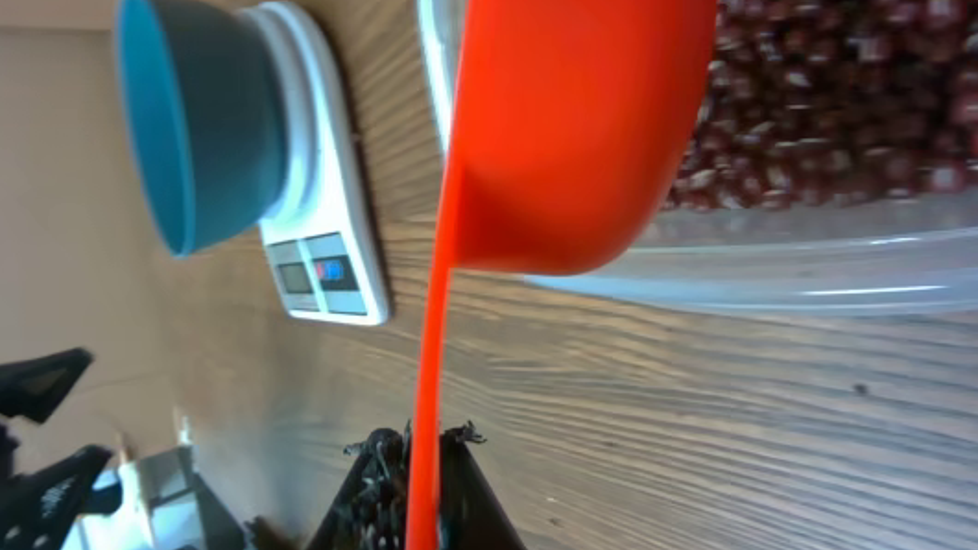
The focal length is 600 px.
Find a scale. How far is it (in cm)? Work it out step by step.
Pixel: (314, 226)
Edge pixels: (267, 2), (336, 321)
Size in the image = √((336 − 267)² + (321 − 2)²) = 326 px
True size ≈ 21.3 cm
Depth = focal length × true size ÷ size in the image = 600 × 21.3 ÷ 326 = 39.2 cm
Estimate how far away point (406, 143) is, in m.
0.328
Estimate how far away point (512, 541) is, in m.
0.061
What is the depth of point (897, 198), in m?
0.122
